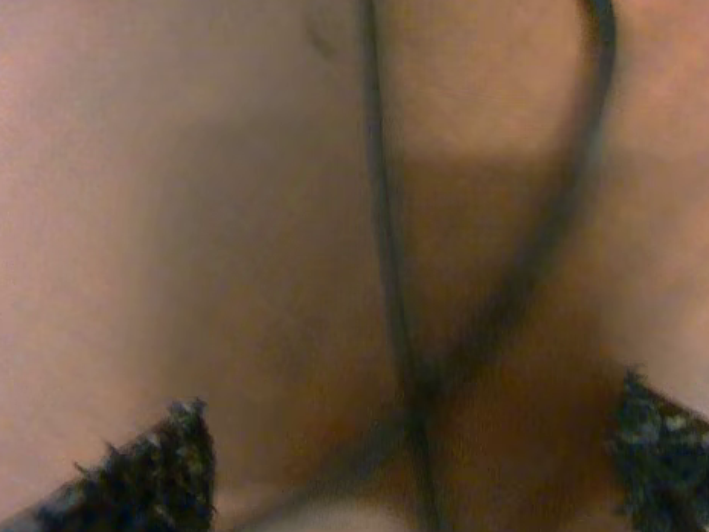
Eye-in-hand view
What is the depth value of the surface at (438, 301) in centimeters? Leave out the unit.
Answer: 10.7
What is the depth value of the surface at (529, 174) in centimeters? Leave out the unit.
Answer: 10.3
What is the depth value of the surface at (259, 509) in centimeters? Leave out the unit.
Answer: 11.6
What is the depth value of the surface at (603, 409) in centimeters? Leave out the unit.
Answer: 9.6
